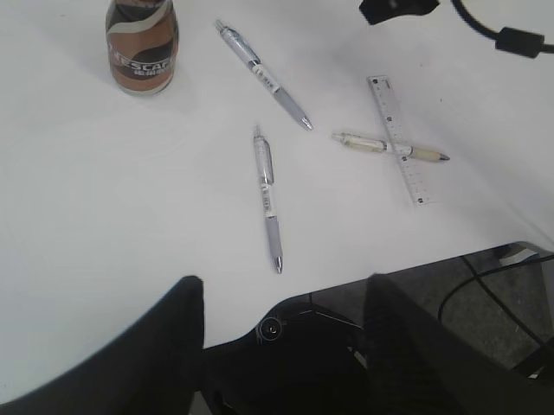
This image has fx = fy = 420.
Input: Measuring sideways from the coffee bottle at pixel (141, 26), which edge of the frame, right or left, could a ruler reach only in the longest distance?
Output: right
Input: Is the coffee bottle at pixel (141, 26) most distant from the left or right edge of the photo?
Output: right
